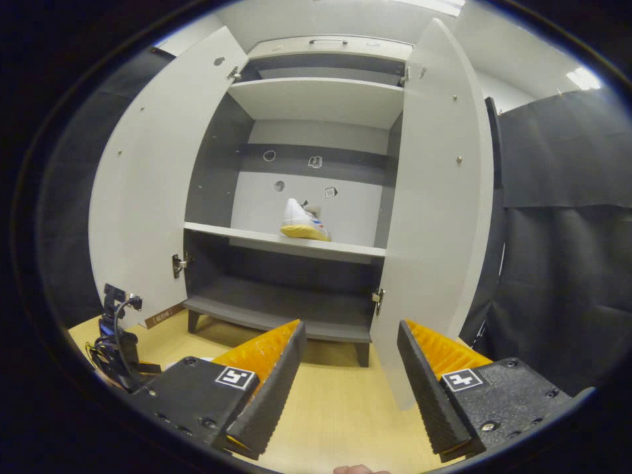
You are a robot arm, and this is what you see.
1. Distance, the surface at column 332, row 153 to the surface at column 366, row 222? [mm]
281 millimeters
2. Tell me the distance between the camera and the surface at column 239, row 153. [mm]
635 millimeters
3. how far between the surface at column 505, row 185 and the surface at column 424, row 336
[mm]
1151 millimeters
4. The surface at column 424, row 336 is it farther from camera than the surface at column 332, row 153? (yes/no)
no
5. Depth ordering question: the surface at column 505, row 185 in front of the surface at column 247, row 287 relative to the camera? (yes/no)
no
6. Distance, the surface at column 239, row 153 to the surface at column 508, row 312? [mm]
1432 millimeters
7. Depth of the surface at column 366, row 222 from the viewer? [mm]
645 millimeters
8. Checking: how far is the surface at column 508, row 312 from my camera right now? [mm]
654 millimeters
